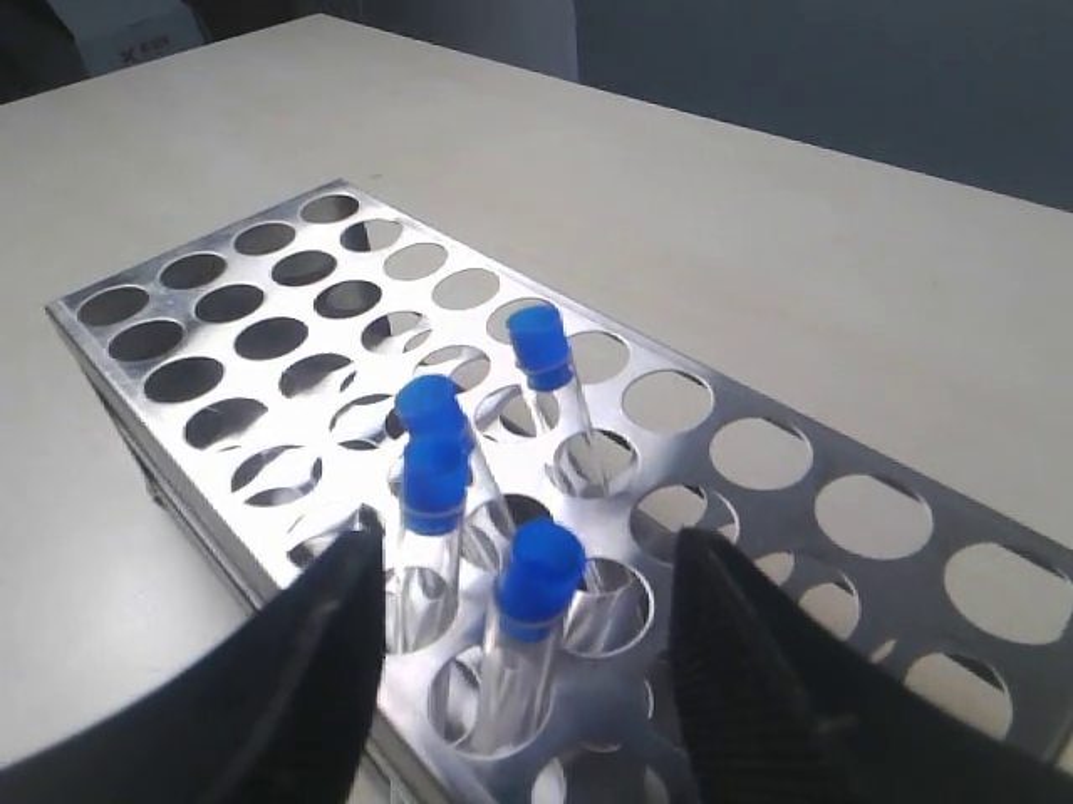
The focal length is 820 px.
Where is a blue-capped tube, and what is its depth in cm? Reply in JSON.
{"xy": [542, 573], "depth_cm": 12.1}
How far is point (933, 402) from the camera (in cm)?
31.6
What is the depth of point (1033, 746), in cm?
13.2
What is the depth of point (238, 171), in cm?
55.3
